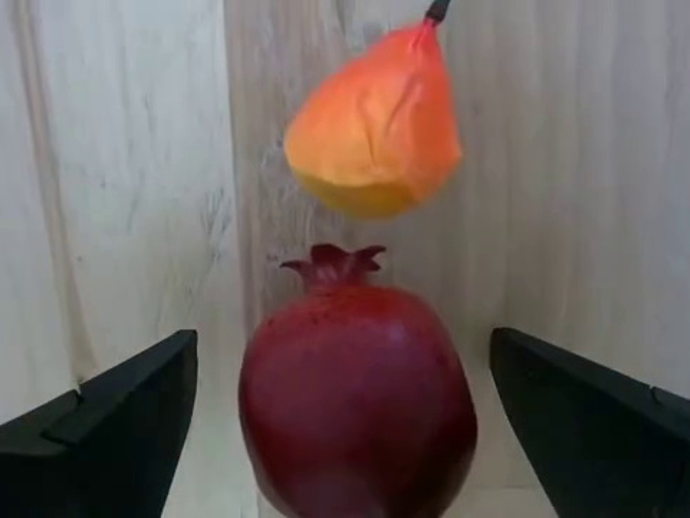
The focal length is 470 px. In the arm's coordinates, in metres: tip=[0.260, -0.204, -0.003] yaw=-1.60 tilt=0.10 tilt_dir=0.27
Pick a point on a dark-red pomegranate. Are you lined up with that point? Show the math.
Dark-red pomegranate: at (357, 386)
Going straight down, the gripper lands at: (342, 344)
Offset right in the image ~ 0.001 m
Offset up in the image ~ 0.010 m (measured parallel to the ground, though from here the point appears below the landing spot)
Image right, in the arm's axes = (cos(yaw), sin(yaw)) = (cos(-1.60), sin(-1.60)) = (-0.029, -1.000)
Image up, in the arm's axes = (-sin(yaw), cos(yaw)) = (1.000, -0.029)
Move = offset right * image right + offset up * image up = 0.001 * (-0.029, -1.000) + 0.010 * (1.000, -0.029) = (0.010, -0.001) m
New position = tip + move = (0.260, -0.204) + (0.010, -0.001) = (0.270, -0.205) m
Distance to move = sqrt(0.010**2 + (-0.001)**2) = 0.010 m
Lined up (within 0.02 m)? 0.010 < 0.02, so yes
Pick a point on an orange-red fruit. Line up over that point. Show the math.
Orange-red fruit: at (375, 127)
Going straight down, the gripper lands at: (342, 344)
Offset right in the image ~ 0.004 m
Offset up in the image ~ 0.049 m
Image right, in the arm's axes = (cos(yaw), sin(yaw)) = (cos(-1.60), sin(-1.60)) = (-0.029, -1.000)
Image up, in the arm's axes = (-sin(yaw), cos(yaw)) = (1.000, -0.029)
Move = offset right * image right + offset up * image up = 0.004 * (-0.029, -1.000) + 0.049 * (1.000, -0.029) = (0.049, -0.005) m
New position = tip + move = (0.260, -0.204) + (0.049, -0.005) = (0.309, -0.209) m
Distance to move = sqrt(0.049**2 + (-0.005)**2) = 0.049 m
Lined up before the move (within 0.02 m)? 0.049 >= 0.02, so no
